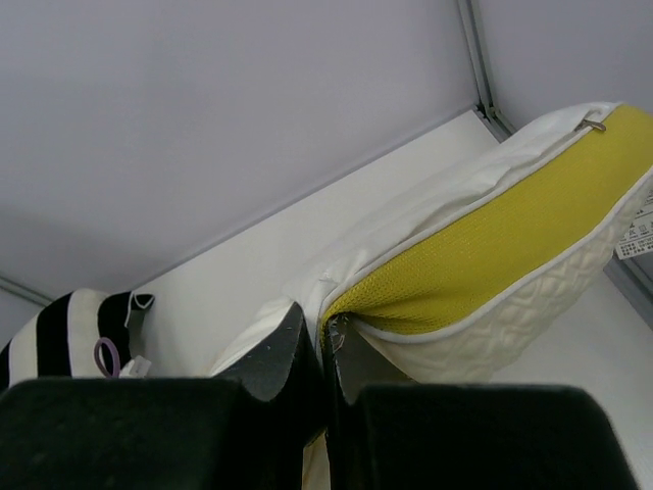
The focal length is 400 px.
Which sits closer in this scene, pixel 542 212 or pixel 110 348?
pixel 542 212

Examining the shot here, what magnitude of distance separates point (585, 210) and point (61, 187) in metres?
0.947

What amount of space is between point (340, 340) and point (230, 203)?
877 millimetres

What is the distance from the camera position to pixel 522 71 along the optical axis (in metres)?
0.622

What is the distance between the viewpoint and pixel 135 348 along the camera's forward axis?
3.000 feet

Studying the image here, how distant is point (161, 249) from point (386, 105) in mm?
649

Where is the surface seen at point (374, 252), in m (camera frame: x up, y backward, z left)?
(-0.001, -0.130, -0.016)

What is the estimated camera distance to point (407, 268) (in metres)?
0.130

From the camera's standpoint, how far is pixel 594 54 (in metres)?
0.436

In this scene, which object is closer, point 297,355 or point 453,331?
point 297,355

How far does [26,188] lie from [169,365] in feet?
1.553

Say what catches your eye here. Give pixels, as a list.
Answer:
- yellow band (490, 245)
- pillow (511, 327)

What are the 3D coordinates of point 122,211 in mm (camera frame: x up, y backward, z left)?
(83, -903, 462)

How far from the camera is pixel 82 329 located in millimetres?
791

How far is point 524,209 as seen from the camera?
151mm

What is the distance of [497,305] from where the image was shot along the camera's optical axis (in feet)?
0.480

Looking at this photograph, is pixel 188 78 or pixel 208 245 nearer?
pixel 188 78

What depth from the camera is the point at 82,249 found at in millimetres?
973
